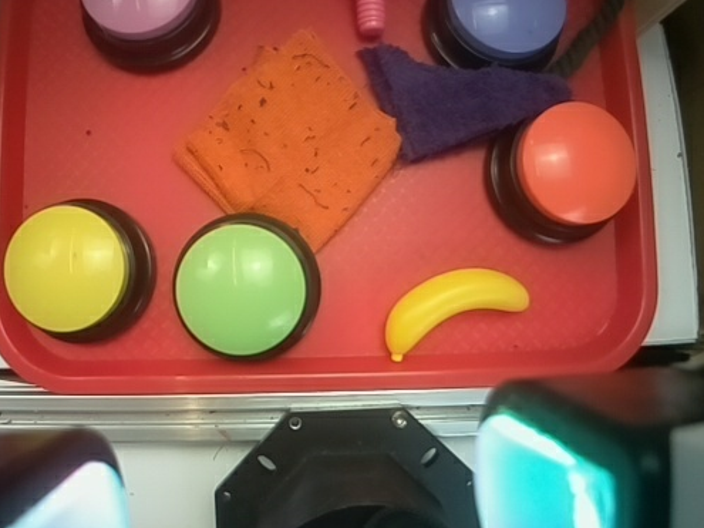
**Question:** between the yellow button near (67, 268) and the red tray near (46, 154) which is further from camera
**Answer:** red tray

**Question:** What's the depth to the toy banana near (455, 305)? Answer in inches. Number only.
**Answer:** 10.7

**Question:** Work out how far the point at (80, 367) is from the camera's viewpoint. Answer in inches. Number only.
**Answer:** 10.4

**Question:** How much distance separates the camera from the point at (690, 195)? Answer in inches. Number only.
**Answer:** 12.7

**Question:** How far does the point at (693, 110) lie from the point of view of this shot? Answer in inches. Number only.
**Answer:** 12.7

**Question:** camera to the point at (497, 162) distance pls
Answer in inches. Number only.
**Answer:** 11.4

